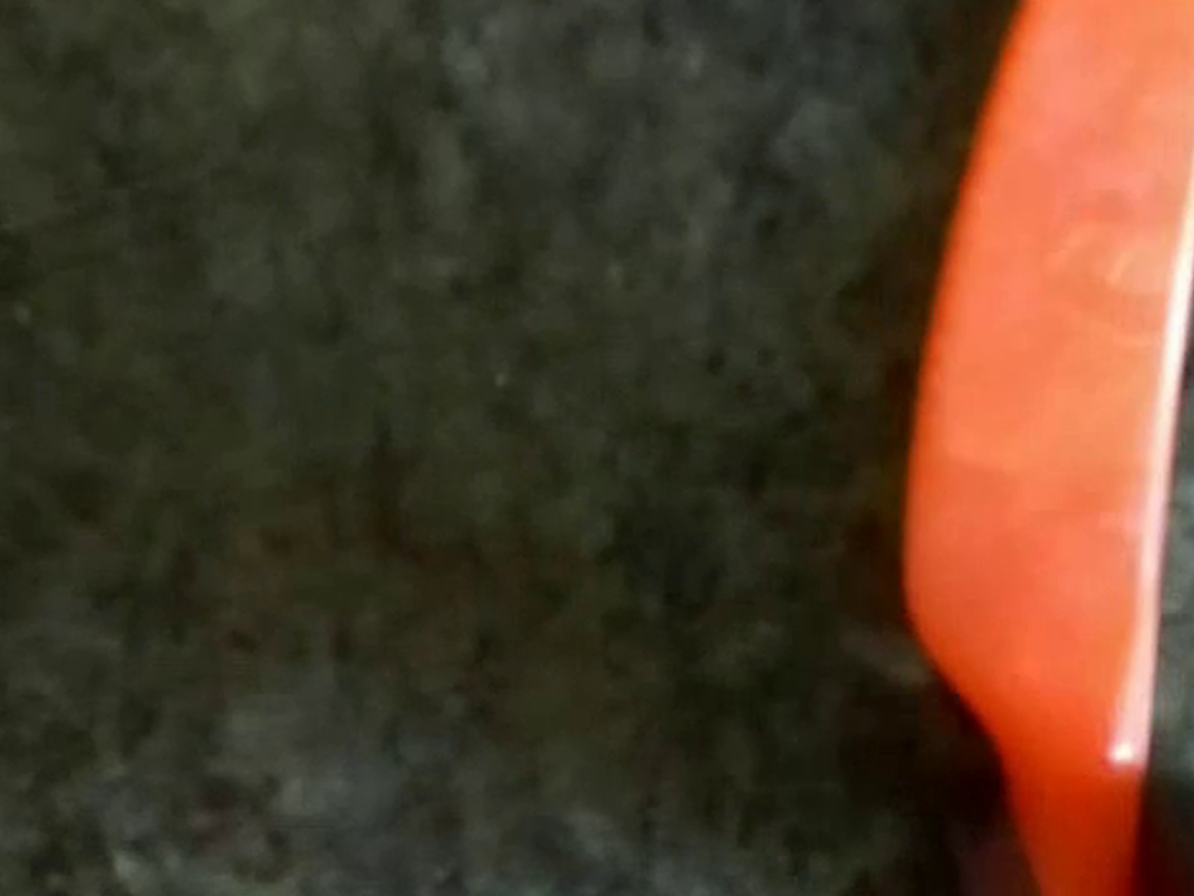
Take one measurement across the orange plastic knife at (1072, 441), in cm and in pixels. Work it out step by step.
True span ≈ 2.0 cm
Opposite edges: (918, 424), (1169, 452)
Span in the image = √((1169 - 918)² + (452 - 424)²) = 253 px
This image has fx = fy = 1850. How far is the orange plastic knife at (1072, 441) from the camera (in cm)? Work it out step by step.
Depth = focal length · true span / span in the image = 1850 · 2.0 / 253 = 14.6 cm
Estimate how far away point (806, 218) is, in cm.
15.3
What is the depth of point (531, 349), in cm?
15.9
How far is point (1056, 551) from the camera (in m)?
0.151
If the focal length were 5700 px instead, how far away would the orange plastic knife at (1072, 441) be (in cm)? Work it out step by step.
Depth = focal length · true span / span in the image = 5700 · 2.0 / 253 = 45.1 cm
